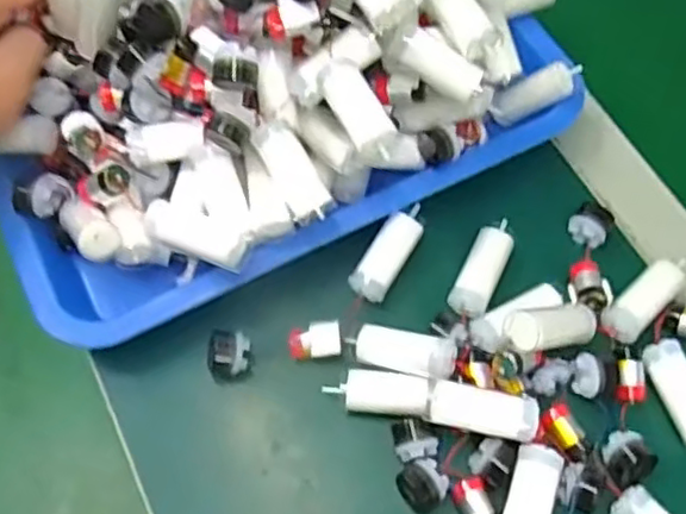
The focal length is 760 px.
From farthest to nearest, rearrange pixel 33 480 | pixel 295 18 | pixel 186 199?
1. pixel 33 480
2. pixel 186 199
3. pixel 295 18

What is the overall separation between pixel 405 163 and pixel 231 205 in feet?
0.336

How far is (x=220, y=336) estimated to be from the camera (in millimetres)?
390

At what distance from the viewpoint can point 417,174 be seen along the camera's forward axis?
0.417 meters

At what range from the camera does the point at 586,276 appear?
0.395 m

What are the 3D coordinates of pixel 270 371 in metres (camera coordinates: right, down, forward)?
(-0.038, 0.061, 0.401)

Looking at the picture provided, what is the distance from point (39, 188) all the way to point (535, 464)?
0.934ft

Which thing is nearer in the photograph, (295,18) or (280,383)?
(295,18)

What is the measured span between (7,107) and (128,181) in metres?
0.069

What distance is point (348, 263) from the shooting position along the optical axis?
1.348 ft

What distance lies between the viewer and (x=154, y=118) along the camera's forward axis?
390 millimetres

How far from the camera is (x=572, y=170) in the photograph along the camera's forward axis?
0.446 meters

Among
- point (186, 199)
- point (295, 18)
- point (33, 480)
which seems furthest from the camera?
point (33, 480)

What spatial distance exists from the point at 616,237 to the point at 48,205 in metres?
0.312

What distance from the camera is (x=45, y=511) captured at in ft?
3.595

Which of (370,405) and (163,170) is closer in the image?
(370,405)

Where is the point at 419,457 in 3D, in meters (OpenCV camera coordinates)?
(0.037, 0.097, 0.363)

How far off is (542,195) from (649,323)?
96 millimetres

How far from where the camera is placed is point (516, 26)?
45.1cm

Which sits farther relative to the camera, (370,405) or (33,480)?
(33,480)

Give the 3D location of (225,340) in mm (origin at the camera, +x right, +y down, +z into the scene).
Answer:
(-60, 43, 390)

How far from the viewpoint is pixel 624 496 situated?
353 mm

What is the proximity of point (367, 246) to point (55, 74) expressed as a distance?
200 millimetres
